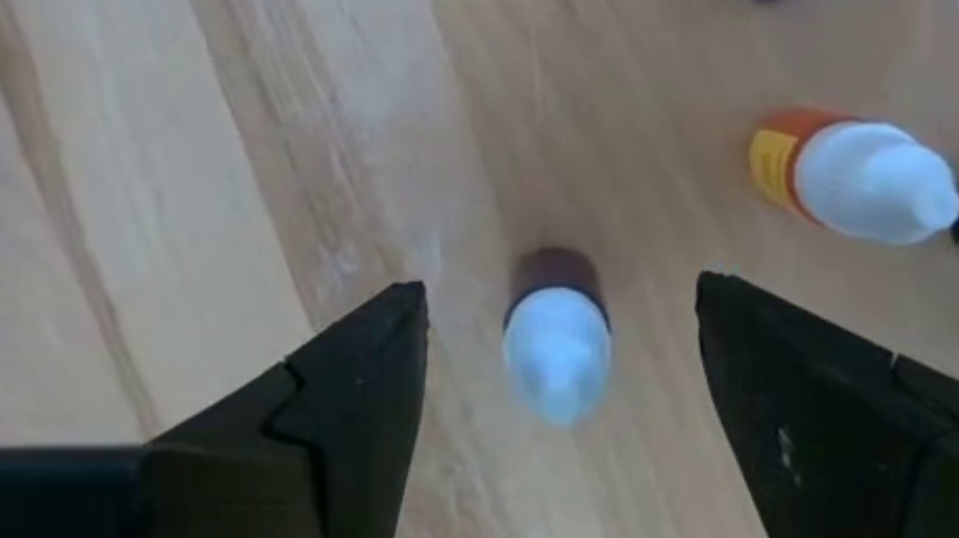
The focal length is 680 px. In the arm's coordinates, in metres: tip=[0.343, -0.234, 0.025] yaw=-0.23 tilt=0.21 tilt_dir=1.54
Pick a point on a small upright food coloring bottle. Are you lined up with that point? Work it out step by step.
Small upright food coloring bottle: at (551, 347)
Where the gripper would land: (557, 288)
Offset right in the image ~ -0.002 m
Offset up in the image ~ -0.006 m
Image right, in the arm's axes = (cos(yaw), sin(yaw)) = (cos(-0.23), sin(-0.23)) = (0.974, -0.228)
Image up, in the arm's axes = (-sin(yaw), cos(yaw)) = (0.228, 0.974)
Move = offset right * image right + offset up * image up = -0.002 * (0.974, -0.228) + (-0.006) * (0.228, 0.974) = (-0.003, -0.005) m
New position = tip + move = (0.343, -0.234) + (-0.003, -0.005) = (0.340, -0.239) m
Length of the move = sqrt((-0.003)**2 + (-0.005)**2) = 0.006 m
Lined up (within 0.02 m)? 0.006 < 0.02, so yes
